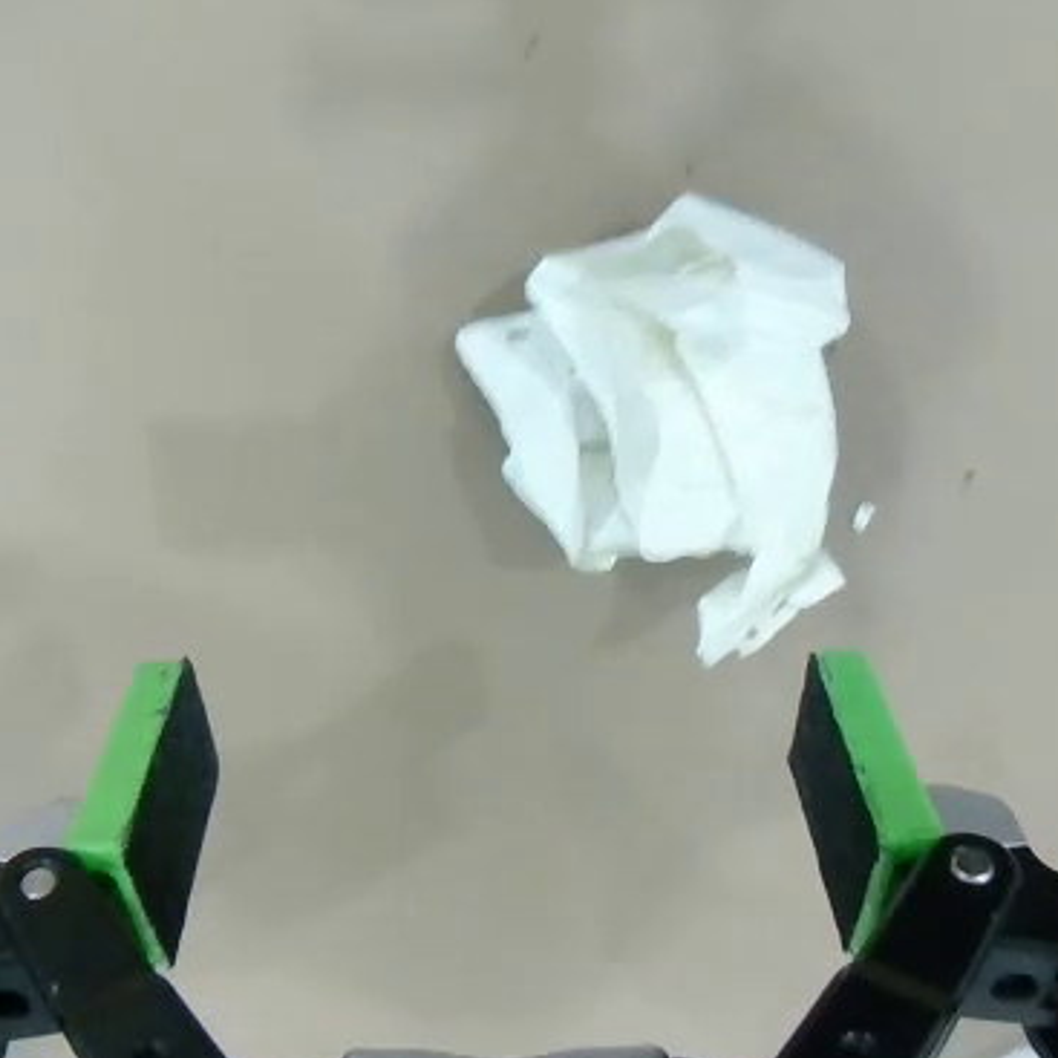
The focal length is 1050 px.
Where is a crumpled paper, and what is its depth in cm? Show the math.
Position in the image: (670, 425)
Edge pixels: (527, 508), (828, 375)
Apparent span = √((828 − 527)² + (508 − 375)²) = 329 px
Physical span ≈ 6.1 cm
Distance = focal length × physical span ÷ apparent span = 1050 × 6.1 ÷ 329 = 19.5 cm
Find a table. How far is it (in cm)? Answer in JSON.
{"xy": [18, 64], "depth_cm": 17.6}
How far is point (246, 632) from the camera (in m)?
0.219
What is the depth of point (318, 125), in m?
0.184
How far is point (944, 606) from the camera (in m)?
0.224
